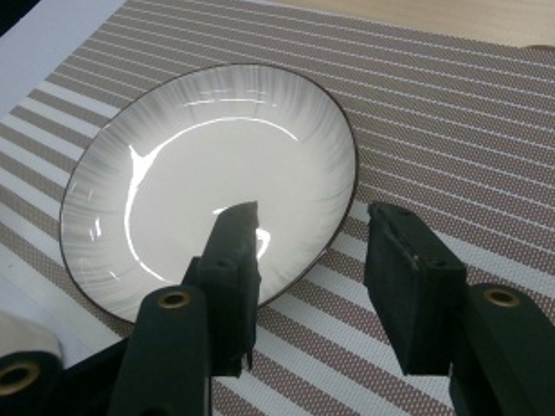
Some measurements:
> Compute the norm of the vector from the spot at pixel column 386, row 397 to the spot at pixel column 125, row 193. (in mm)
Roughly 201 mm in a straight line.
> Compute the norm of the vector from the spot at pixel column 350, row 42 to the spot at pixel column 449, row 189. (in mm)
Roughly 150 mm in a straight line.
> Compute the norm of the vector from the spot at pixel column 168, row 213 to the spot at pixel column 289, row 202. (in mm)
Roughly 81 mm in a straight line.
